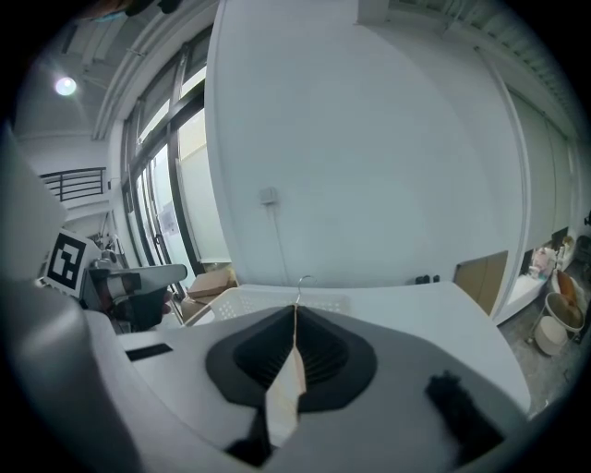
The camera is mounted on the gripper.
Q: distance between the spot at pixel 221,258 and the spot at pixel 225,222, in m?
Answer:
0.751 meters
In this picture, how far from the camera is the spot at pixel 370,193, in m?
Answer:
0.601 meters
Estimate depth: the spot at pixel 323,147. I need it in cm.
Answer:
60.0 centimeters
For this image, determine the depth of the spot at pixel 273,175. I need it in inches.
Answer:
27.5 inches
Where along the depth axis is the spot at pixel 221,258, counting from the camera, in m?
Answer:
1.400 meters
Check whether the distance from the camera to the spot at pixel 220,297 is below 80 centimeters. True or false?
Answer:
true
